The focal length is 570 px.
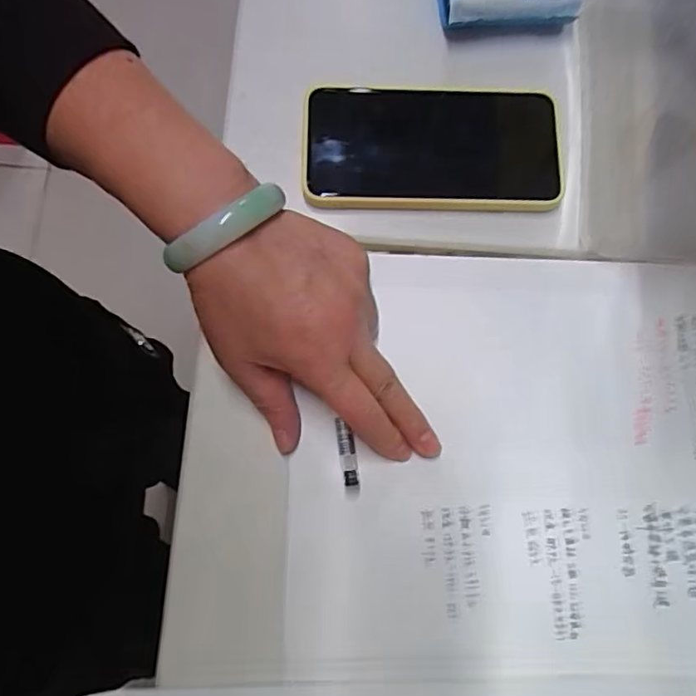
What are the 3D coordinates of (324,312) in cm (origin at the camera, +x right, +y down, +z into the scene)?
(-1.1, -1.7, 27.0)

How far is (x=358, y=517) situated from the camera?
0.308m

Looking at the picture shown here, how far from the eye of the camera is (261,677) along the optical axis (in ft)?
0.941

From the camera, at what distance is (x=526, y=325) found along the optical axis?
33.5 centimetres

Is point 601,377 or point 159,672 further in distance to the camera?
point 601,377

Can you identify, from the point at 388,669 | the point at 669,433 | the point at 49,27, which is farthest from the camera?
the point at 669,433

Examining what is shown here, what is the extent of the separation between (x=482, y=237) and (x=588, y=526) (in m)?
0.177

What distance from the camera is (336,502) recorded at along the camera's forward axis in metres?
0.309

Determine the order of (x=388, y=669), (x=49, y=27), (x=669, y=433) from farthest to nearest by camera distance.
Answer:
(x=669, y=433), (x=388, y=669), (x=49, y=27)

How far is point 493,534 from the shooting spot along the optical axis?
30.6 centimetres

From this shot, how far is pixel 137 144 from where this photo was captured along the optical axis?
0.261m

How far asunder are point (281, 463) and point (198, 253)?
0.121 metres

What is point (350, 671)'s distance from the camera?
287 millimetres

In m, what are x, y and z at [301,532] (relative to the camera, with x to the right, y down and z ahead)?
(-0.025, 0.100, 0.307)

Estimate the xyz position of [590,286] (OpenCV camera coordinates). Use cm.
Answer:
(14.7, -3.7, 33.7)

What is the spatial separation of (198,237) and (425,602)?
0.218m

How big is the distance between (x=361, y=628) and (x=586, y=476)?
0.148m

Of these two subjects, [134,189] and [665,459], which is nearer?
[134,189]

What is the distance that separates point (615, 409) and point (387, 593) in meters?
0.166

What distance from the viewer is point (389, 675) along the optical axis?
28.6cm

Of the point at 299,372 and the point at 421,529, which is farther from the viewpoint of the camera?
the point at 421,529

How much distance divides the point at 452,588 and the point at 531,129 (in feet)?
0.895

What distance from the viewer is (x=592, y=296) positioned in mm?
336
